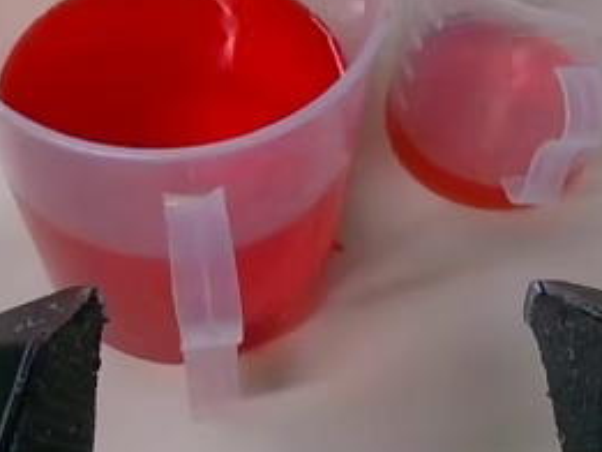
Question: I'd like the distance from the camera to the point at (58, 42).
Answer: 21.4 centimeters.

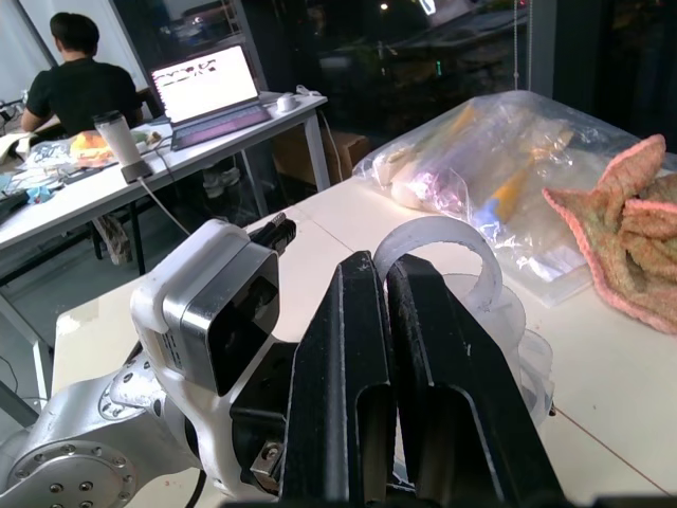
Question: I'd like the distance from the camera to the point at (367, 347).
Answer: 6.5 centimeters.

